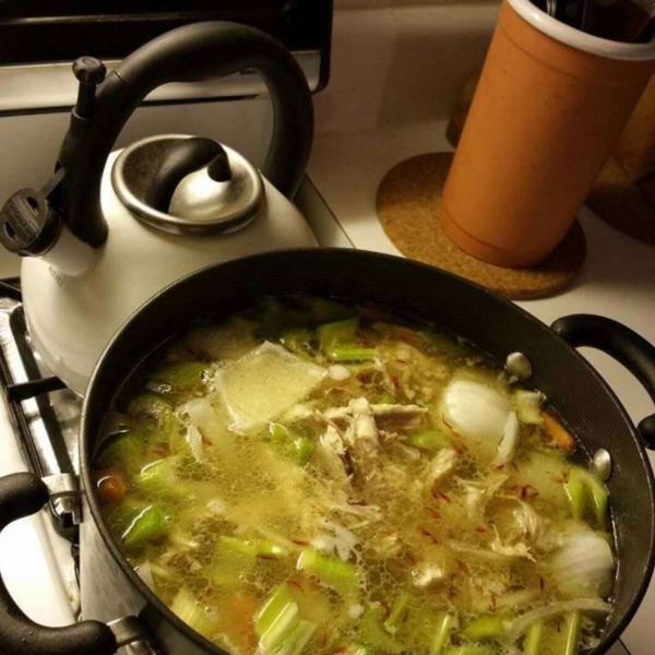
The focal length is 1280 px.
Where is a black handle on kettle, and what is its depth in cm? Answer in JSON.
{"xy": [183, 66], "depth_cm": 79.1}
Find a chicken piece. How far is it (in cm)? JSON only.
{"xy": [441, 466], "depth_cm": 78.5}
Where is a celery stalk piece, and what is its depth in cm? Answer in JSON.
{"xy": [331, 572], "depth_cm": 72.5}
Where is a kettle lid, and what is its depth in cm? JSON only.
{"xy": [188, 185], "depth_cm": 85.8}
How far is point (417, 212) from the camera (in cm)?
108.1
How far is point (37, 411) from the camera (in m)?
0.881
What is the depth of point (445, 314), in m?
0.848
